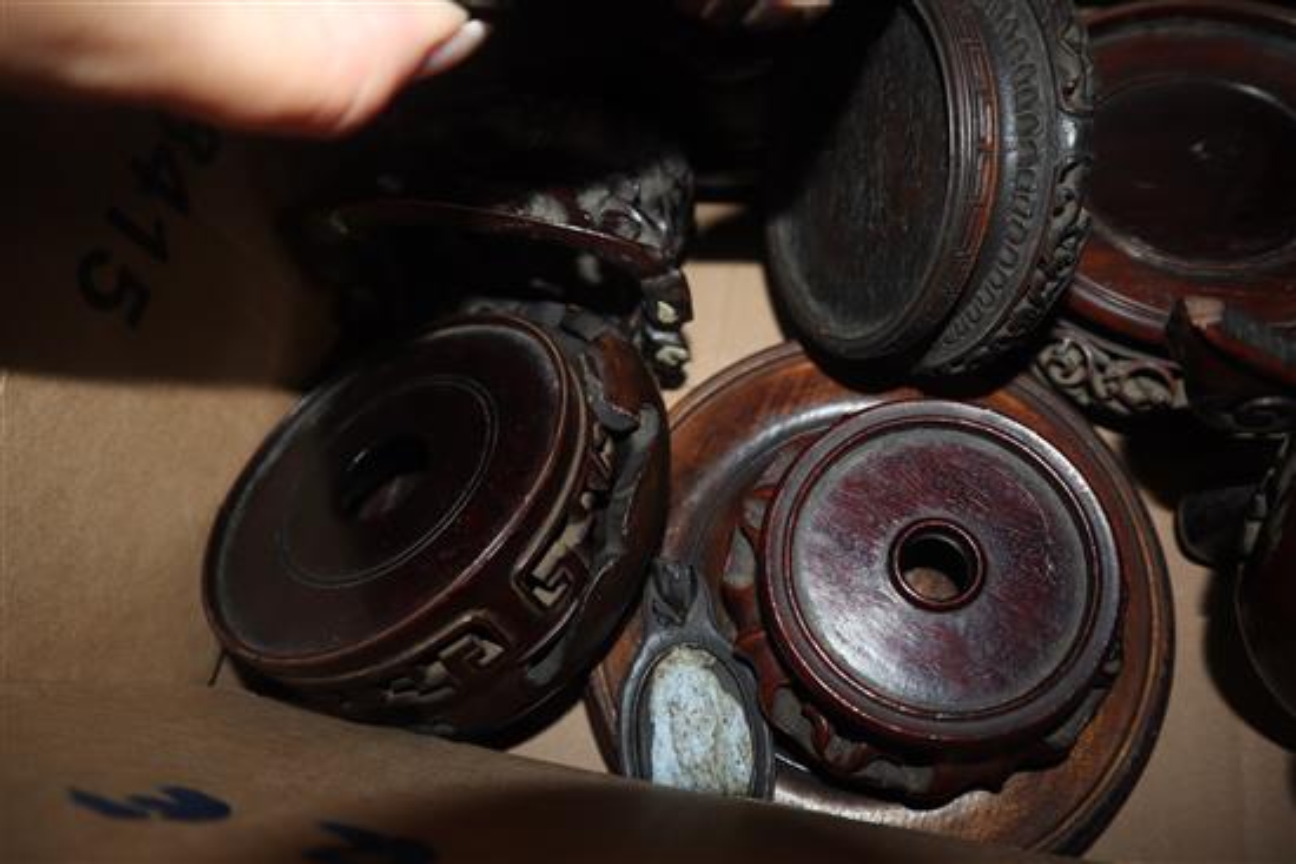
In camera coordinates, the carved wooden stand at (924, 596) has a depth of 365 mm.
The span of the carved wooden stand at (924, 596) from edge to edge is 140 mm.
